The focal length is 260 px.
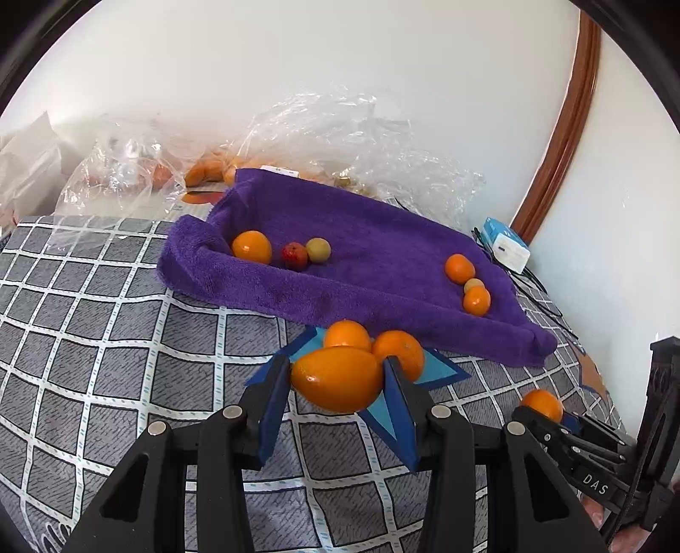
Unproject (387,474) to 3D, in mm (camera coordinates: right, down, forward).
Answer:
(28, 98, 118)

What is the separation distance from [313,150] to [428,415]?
0.39 metres

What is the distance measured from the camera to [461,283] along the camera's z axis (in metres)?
0.29

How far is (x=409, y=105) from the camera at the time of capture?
37.1cm

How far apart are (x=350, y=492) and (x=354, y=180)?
15.28 inches

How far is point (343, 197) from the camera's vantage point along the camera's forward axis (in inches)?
12.78

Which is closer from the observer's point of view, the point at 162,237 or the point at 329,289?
the point at 329,289

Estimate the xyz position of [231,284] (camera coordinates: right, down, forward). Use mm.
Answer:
(-68, -7, 163)

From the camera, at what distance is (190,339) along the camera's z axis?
0.474 feet

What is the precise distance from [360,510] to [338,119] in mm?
452

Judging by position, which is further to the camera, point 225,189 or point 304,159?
point 304,159

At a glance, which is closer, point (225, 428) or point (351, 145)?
point (225, 428)

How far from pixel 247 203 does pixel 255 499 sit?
0.788ft

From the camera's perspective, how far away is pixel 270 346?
0.16 metres

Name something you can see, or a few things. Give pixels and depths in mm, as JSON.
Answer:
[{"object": "purple towel", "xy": [365, 238], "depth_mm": 310}, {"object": "red fruit", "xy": [295, 255], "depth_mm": 214}, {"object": "oval orange fruit", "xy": [338, 383], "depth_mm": 103}, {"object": "small pale fruit", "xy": [472, 284], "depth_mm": 274}]

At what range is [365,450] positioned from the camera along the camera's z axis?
127 millimetres

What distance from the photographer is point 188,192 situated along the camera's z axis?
0.929ft

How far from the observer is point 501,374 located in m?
0.21
